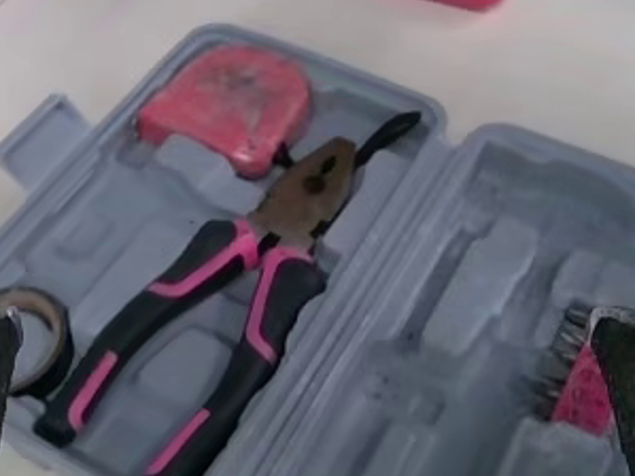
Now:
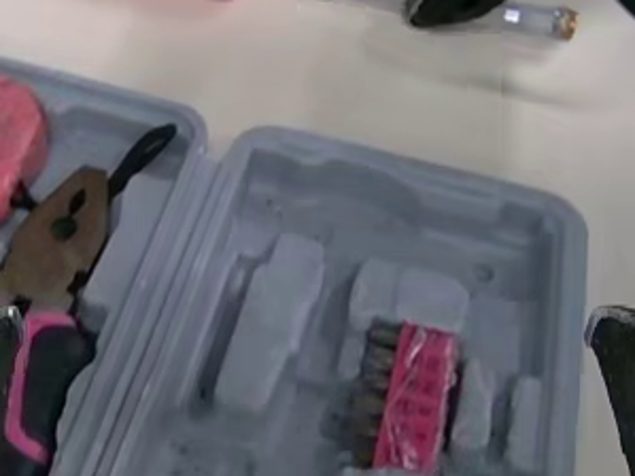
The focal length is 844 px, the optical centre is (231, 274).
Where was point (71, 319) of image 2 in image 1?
[309, 257]
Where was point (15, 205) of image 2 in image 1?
[276, 161]
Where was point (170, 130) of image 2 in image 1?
[415, 117]
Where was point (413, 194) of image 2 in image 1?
[630, 200]
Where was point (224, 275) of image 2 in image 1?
[444, 242]
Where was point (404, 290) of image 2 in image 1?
[605, 279]
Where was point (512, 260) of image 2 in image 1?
out of view
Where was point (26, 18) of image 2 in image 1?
[303, 11]
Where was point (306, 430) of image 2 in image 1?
[496, 382]
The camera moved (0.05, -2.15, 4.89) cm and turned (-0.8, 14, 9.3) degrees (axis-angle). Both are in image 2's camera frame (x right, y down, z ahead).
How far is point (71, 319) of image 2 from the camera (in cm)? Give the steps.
In image 1: (309, 257)
Lens distortion: small
With the camera's turn undone = (309, 257) rotated by (0.8, -14, -9.3) degrees = (98, 249)
Parallax in y = 249 - 319 = -70 px
Pixels from centre = 249 - 274 = -25 px
Depth = (focal length * move down - pixels from centre * move ahead) / parallax = (844 * (-2.15) - (-25) * 4.89) / (-70) = (-1814.6 - (-122.25)) / (-70) = -1692.35 / (-70) = 24.2 cm
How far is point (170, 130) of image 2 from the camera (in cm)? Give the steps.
In image 1: (415, 117)
Lens distortion: small
With the camera's turn undone = (415, 117) rotated by (0.8, -14, -9.3) degrees = (179, 97)
Parallax in y = 97 - 130 = -33 px
Pixels from centre = 97 - 274 = -177 px
Depth = (focal length * move down - pixels from centre * move ahead) / parallax = (844 * (-2.15) - (-177) * 4.89) / (-33) = (-1814.6 - (-865.53)) / (-33) = -949.07 / (-33) = 28.8 cm
